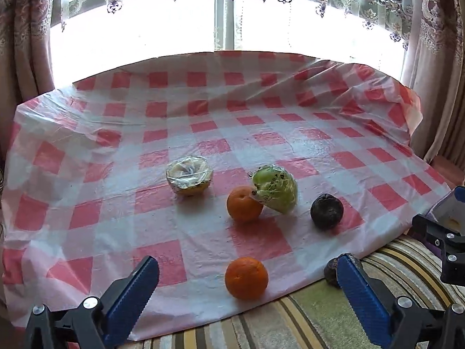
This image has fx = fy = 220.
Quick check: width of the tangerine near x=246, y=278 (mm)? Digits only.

37

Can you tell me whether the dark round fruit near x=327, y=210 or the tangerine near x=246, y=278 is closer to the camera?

tangerine

